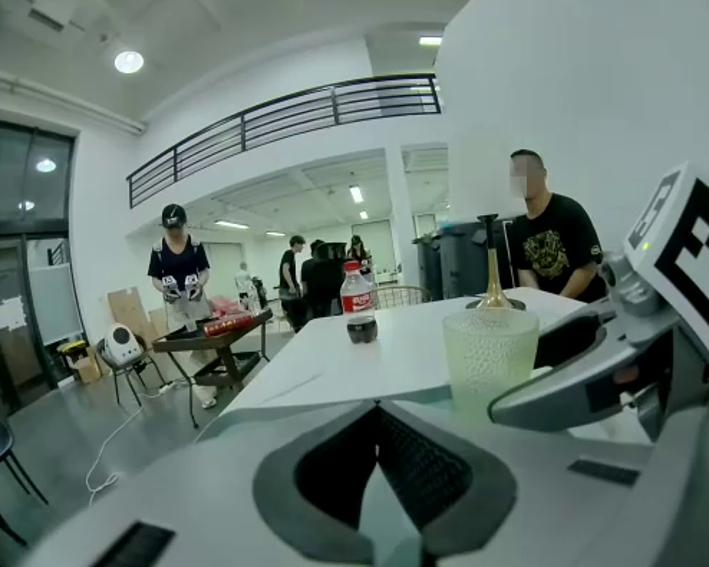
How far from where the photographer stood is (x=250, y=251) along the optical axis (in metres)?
6.898

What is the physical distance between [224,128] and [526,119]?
419.4 cm

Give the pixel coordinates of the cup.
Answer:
(491, 356)

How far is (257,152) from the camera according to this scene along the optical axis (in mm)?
2851

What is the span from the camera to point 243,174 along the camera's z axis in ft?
9.550

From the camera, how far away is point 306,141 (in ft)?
9.032

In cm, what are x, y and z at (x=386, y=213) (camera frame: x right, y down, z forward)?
(95.1, -213.1, 632.7)

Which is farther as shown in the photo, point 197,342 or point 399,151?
point 399,151

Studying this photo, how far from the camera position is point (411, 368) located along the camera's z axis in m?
0.293

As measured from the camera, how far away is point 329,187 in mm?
4137

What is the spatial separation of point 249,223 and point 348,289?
19.441ft

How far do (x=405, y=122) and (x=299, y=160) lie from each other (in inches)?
60.96

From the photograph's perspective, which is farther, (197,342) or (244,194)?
(244,194)

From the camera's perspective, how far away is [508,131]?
1.458 metres

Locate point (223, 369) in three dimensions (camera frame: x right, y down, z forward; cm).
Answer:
(-95.7, 61.0, 138.7)

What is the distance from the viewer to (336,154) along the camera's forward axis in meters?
2.725

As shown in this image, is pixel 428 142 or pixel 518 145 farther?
pixel 428 142

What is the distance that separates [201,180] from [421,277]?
3686 millimetres
